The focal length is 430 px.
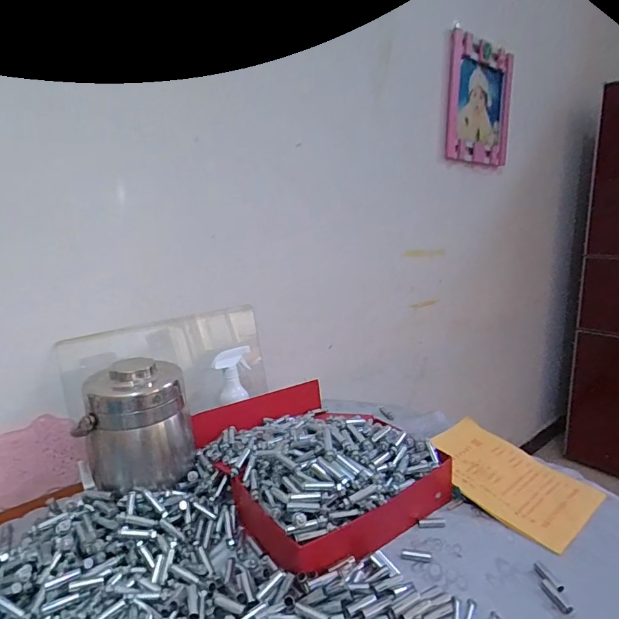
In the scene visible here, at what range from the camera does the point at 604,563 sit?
554 mm

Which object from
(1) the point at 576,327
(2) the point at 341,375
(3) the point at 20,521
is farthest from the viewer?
(1) the point at 576,327

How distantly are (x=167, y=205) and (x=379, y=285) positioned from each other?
666 millimetres

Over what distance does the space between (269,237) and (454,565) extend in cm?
70.2

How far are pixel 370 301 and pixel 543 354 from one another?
117.8 cm

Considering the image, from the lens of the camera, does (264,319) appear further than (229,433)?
Yes

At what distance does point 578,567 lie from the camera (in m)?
0.551

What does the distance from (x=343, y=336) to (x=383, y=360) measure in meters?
0.182

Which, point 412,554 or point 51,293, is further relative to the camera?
point 51,293

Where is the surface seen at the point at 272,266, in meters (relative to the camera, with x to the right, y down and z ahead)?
(-0.085, -0.097, 0.975)

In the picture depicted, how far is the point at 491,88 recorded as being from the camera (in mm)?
1356

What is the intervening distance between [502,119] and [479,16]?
32.0cm

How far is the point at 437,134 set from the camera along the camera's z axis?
125.7cm

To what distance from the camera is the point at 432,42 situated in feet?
3.710

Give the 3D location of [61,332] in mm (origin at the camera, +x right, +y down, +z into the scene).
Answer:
(-432, 40, 743)

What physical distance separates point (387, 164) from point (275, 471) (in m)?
0.921

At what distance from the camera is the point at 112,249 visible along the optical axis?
78.8 centimetres

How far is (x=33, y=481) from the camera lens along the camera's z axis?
2.437 feet

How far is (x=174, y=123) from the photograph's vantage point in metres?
0.795

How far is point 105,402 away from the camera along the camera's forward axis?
24.92 inches

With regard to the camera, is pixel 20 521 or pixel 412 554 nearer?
pixel 412 554

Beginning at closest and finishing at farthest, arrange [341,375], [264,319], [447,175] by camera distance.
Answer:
[264,319] → [341,375] → [447,175]

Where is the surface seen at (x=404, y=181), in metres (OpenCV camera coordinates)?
(0.282, -0.377, 1.259)
